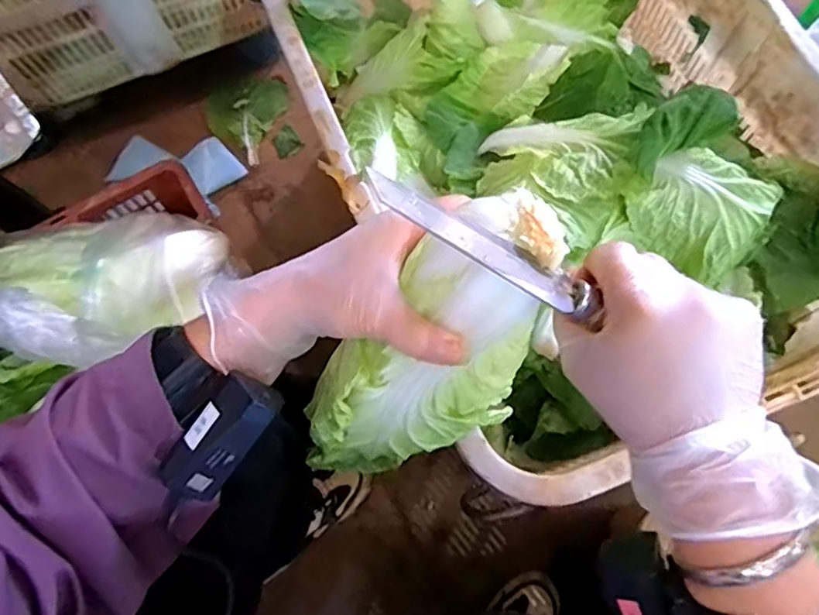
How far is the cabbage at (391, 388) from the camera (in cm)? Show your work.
Endpoints: (531, 192), (315, 468)
Physical span ≈ 20.4 cm
Span in the image = √((531 - 315)² + (468 - 192)²) = 350 px
Focal length ≈ 590 px
Distance from the camera = focal length · physical span / span in the image = 590 · 20.4 / 350 = 34.4 cm
